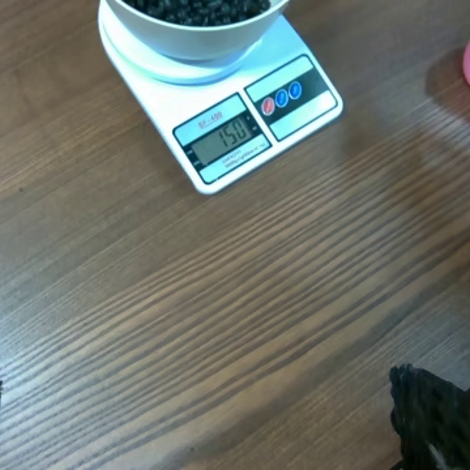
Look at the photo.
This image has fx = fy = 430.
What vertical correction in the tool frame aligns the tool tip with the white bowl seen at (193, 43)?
up by 6.3 centimetres
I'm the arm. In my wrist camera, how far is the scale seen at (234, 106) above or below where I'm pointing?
up by 1.4 centimetres
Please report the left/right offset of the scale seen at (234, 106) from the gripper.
right by 2.4 centimetres
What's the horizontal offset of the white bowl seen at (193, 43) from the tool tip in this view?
left by 0.8 centimetres
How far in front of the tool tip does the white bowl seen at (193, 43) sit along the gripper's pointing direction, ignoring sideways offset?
25.2 centimetres
